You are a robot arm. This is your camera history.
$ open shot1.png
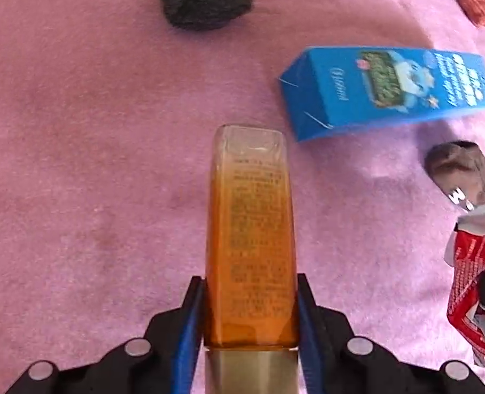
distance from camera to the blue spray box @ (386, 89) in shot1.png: 171 millimetres.
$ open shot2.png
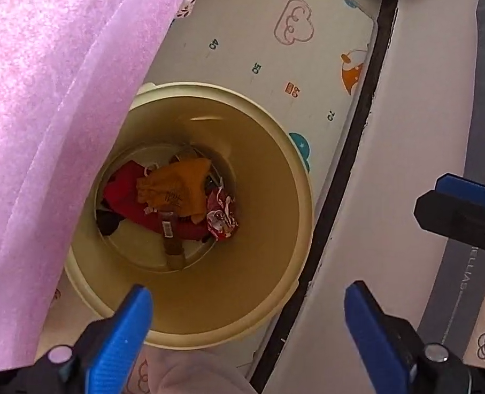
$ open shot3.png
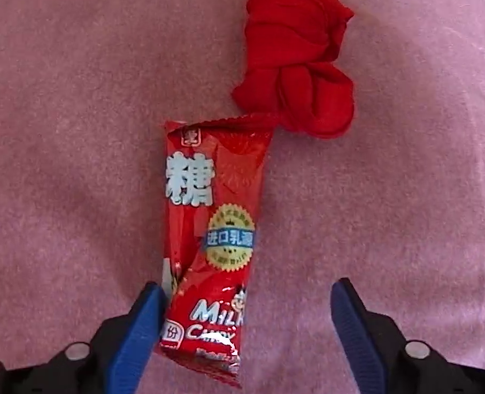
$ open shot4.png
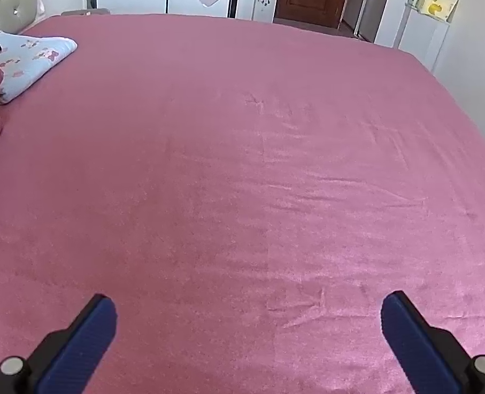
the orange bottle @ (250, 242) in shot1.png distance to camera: 106 millimetres.
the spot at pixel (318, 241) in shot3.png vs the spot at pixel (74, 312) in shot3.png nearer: The spot at pixel (74, 312) in shot3.png.
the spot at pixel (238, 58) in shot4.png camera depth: 1119 millimetres.
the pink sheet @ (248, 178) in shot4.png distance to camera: 680 millimetres.
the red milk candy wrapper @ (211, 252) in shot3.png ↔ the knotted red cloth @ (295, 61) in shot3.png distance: 84 millimetres.
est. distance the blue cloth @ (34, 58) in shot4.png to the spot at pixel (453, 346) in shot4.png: 1286 millimetres.
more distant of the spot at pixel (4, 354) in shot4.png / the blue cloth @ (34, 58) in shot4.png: The blue cloth @ (34, 58) in shot4.png.
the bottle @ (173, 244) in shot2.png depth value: 560 millimetres.
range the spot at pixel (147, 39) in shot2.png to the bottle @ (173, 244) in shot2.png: 399 millimetres.
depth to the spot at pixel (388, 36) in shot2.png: 728 millimetres.
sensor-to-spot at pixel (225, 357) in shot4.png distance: 419 millimetres.
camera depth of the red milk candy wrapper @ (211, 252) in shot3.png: 114 millimetres.
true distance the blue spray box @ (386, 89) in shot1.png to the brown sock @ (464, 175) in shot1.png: 111 millimetres.
